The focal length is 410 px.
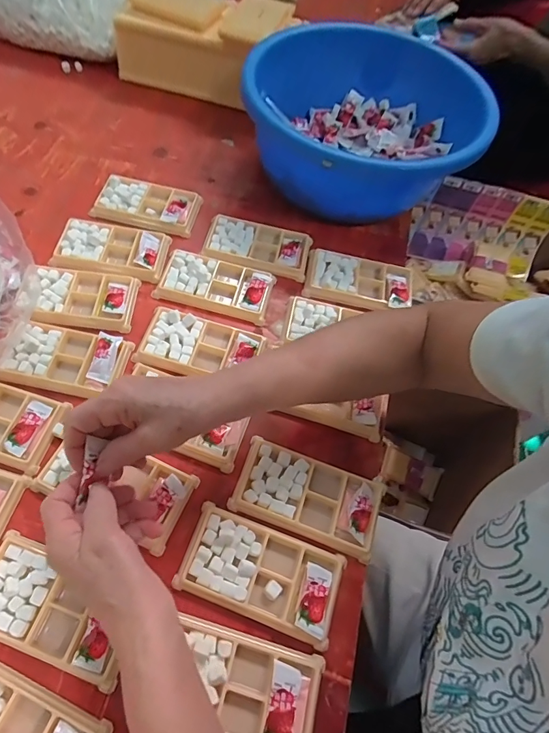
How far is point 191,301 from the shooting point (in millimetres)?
499

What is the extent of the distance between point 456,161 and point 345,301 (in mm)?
189

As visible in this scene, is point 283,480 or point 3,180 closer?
point 283,480

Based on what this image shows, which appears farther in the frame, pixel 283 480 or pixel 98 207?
pixel 98 207

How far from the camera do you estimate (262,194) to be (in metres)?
0.643

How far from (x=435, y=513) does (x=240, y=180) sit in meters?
0.749

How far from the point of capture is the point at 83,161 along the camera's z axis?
0.606 metres

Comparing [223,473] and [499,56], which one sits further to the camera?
[499,56]

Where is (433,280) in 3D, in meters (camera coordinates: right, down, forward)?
(0.312, -0.162, 0.940)

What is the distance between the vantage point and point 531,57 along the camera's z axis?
3.045 feet

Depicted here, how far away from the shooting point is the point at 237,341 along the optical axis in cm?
47.4

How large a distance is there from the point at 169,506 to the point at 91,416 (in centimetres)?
12.6

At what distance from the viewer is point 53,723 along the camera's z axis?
248mm

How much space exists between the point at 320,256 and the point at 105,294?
277 millimetres

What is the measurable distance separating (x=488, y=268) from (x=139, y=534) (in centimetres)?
90.8

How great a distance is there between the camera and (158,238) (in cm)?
54.0

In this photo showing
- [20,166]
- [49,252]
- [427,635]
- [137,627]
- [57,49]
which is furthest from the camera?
[57,49]

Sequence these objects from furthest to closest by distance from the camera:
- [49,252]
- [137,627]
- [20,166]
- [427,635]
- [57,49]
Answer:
[57,49]
[20,166]
[49,252]
[427,635]
[137,627]

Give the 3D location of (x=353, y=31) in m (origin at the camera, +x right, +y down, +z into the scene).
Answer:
(0.097, -0.451, 0.658)

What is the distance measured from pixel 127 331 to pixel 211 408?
22.4 cm

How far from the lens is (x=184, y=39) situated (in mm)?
665

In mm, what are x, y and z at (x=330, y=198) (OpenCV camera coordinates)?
(63, -209, 583)

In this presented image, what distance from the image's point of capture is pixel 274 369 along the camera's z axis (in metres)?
0.331
